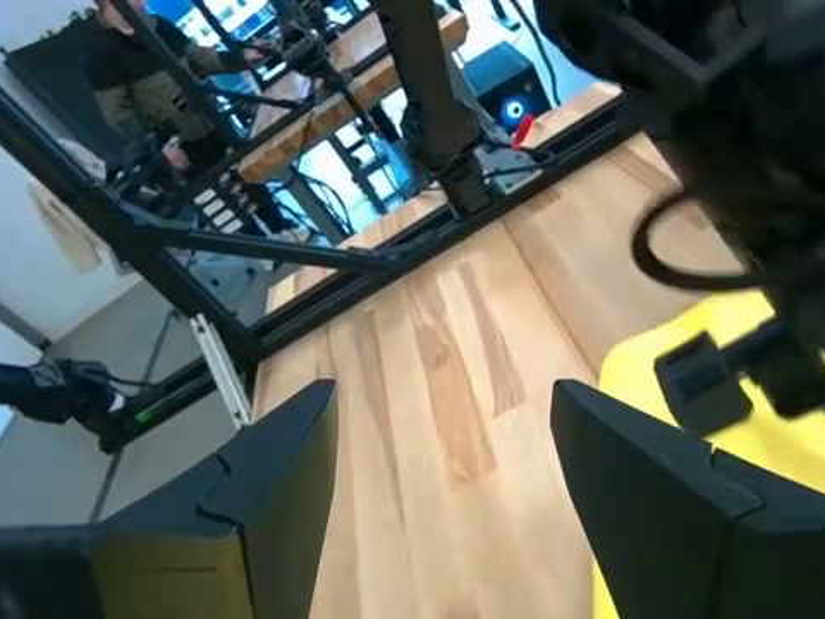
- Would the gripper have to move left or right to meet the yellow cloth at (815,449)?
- The yellow cloth at (815,449)? right.
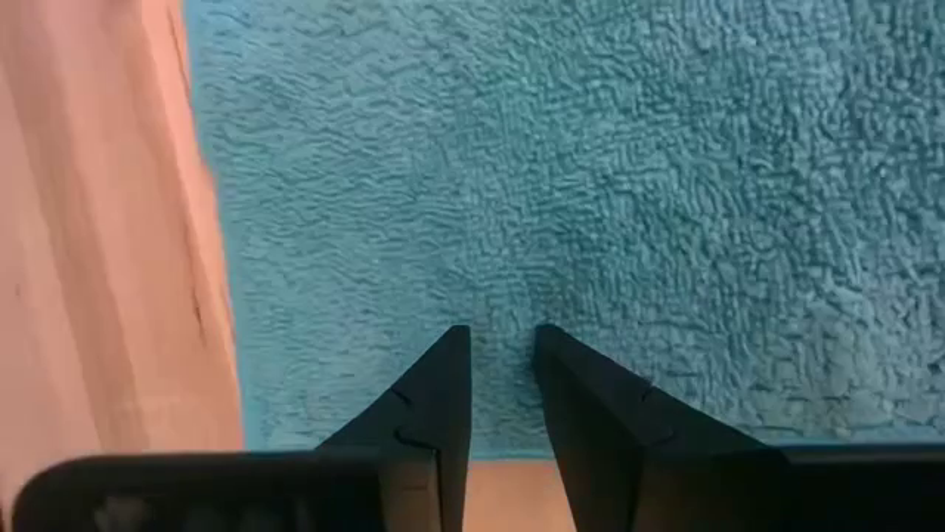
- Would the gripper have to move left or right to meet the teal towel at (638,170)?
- The teal towel at (638,170)? right.
